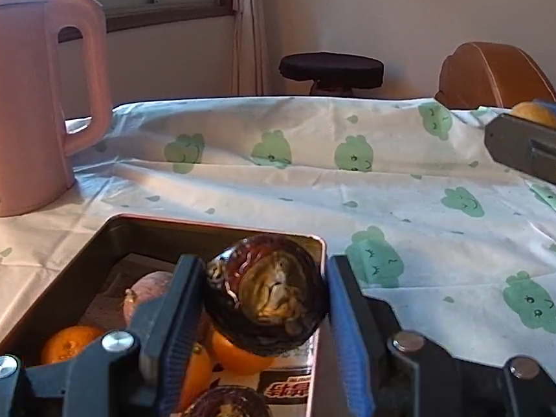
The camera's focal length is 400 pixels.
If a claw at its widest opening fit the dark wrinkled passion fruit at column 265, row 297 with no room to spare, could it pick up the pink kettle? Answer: No
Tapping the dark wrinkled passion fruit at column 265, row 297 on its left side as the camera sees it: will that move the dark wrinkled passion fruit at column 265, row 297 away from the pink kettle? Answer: Yes
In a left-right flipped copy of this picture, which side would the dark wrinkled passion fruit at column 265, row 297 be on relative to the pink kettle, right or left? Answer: Left
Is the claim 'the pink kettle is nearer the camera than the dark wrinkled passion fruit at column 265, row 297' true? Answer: No
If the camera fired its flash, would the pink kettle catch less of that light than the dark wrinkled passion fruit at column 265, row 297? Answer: Yes
